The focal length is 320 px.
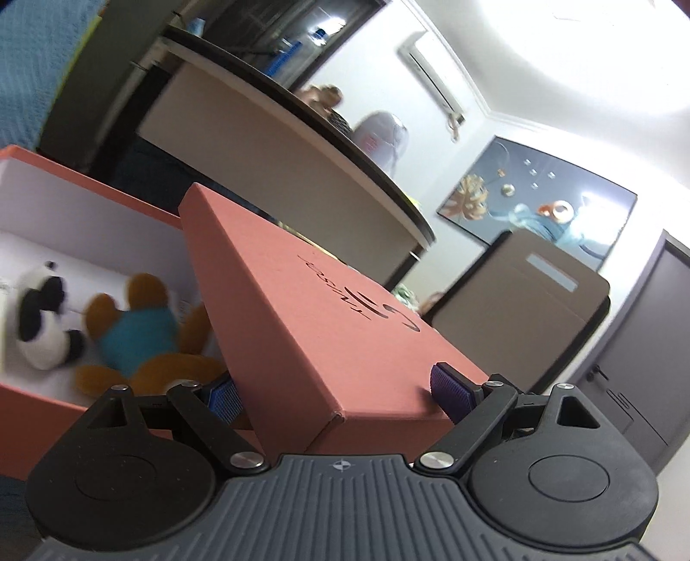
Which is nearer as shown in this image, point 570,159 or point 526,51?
point 526,51

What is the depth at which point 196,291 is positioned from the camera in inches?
16.95

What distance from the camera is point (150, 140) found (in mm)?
441

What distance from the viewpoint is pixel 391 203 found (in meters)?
0.605

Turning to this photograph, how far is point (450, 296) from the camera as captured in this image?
0.750 meters

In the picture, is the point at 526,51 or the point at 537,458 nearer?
the point at 537,458

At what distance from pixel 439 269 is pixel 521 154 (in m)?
1.279

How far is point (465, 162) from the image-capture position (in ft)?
8.916

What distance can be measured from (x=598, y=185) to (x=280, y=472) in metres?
2.627

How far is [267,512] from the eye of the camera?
4.5cm

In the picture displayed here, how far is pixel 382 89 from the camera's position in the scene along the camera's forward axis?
2.247 m

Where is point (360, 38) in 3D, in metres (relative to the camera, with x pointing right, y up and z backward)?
(0.138, 1.940, -1.937)

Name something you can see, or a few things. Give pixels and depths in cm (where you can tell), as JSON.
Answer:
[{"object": "teal shirt", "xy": [138, 332], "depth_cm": 26.1}, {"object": "open salmon box", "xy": [39, 190]}, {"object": "salmon-pink box lid", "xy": [328, 311]}, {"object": "black-and-white panda plush", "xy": [41, 319]}]

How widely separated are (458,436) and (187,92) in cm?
57.9

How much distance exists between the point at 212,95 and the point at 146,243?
275mm

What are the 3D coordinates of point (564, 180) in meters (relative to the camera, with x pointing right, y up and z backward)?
(1.698, 0.835, -1.941)

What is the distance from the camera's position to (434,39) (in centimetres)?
200.7

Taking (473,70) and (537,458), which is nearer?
(537,458)
